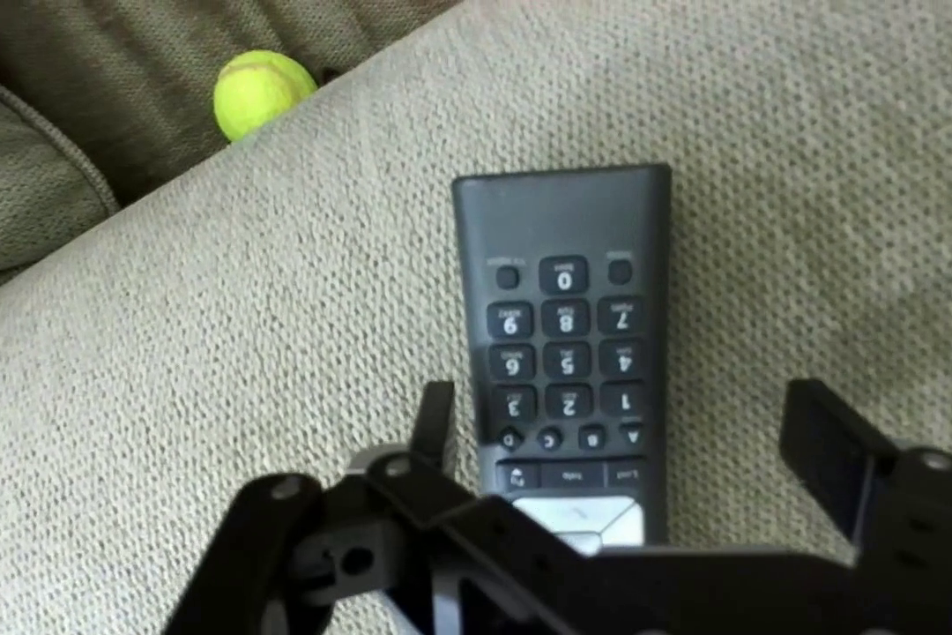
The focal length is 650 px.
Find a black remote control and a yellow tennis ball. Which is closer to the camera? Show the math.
Black remote control: pixel (563, 354), depth ≈ 14.6 cm
Yellow tennis ball: pixel (261, 94), depth ≈ 35.3 cm
Depths: 14.6 < 35.3
Closer to the camera: black remote control
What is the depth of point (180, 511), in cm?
19.2
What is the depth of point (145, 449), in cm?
19.5
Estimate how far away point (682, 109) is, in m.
0.169
